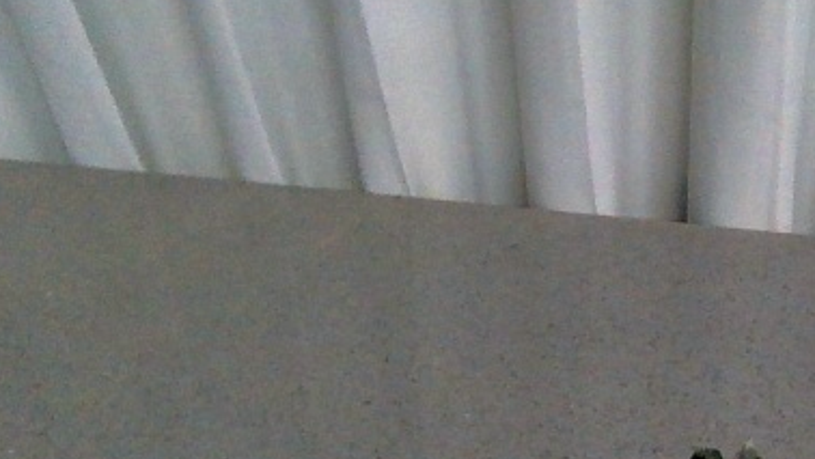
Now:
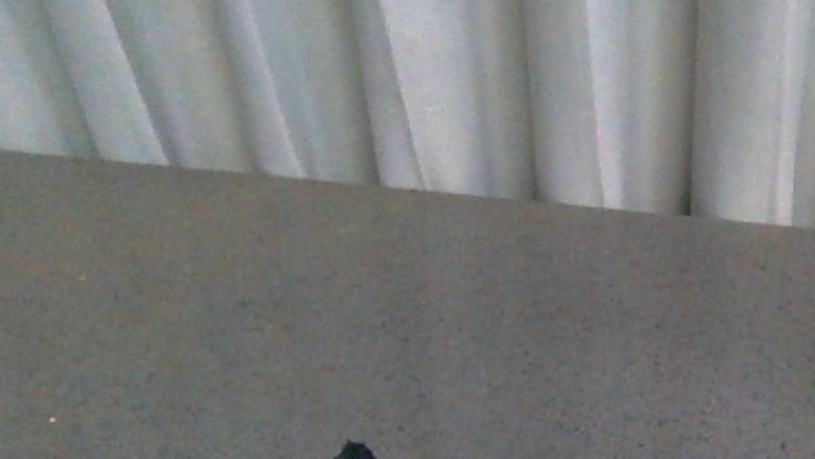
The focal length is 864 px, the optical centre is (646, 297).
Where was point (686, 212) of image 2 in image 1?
[683, 218]
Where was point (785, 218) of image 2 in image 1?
[786, 223]
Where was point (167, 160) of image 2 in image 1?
[142, 165]
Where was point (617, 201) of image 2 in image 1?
[610, 206]
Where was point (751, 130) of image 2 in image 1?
[749, 134]
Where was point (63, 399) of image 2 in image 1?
[23, 428]
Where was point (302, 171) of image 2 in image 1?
[282, 175]
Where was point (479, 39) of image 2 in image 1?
[465, 40]
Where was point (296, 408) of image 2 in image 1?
[269, 436]
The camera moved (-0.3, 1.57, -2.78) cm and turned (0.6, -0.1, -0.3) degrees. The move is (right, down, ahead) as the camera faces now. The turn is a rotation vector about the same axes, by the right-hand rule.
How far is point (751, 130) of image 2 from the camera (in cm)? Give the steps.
Match in image 1: (749, 134)
Lens distortion: small
With the camera's turn undone = (749, 134) rotated by (-0.6, 0.1, 0.3) degrees = (751, 144)
Shift in y = 144 - 130 = 14 px
Pixels from centre = 144 - 297 = -153 px
Depth = (focal length * move down - pixels from centre * move ahead) / shift = (864 * 1.57 - (-153) * (-2.78)) / 14 = (1356.48 - 425.34) / 14 = 931.14 / 14 = 66.5 cm
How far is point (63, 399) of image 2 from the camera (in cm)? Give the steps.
Match in image 1: (23, 428)
Lens distortion: too large to triangulate
Depth: about 49.6 cm
